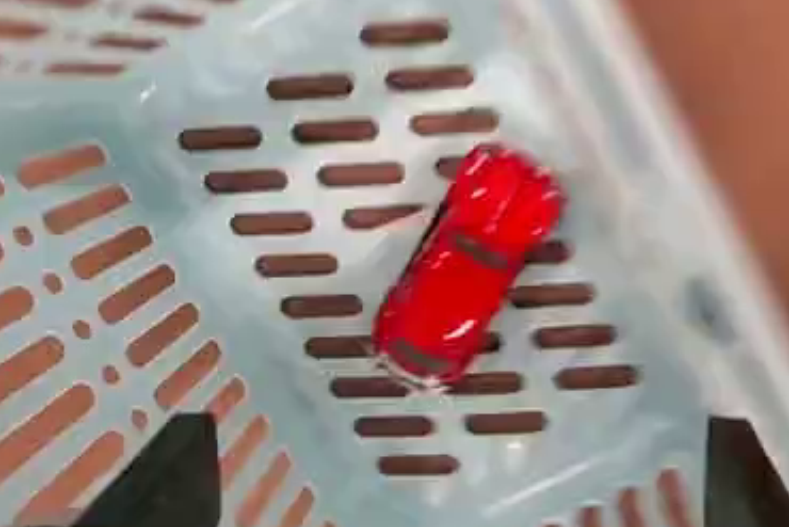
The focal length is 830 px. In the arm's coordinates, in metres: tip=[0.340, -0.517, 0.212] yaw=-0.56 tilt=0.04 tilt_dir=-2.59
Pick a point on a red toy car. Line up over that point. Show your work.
Red toy car: pixel (504, 201)
Where the gripper would land: (505, 220)
Gap right in the picture ≈ 0.000 m
Gap up in the picture ≈ 0.007 m
Picture right, in the arm's axes = (cos(yaw), sin(yaw)) = (cos(-0.56), sin(-0.56)) = (0.847, -0.531)
Picture up, in the arm's axes = (-sin(yaw), cos(yaw)) = (0.531, 0.847)
Move = gap right * picture right + gap up * picture up = 0.000 * (0.847, -0.531) + 0.007 * (0.531, 0.847) = (0.004, 0.006) m
Target = tip + move = (0.340, -0.517) + (0.004, 0.006) = (0.344, -0.511) m
Distance to move = sqrt(0.004^2 + 0.006^2) = 0.007 m
Lined up before the move (within 0.02 m)? 0.007 < 0.02, so yes
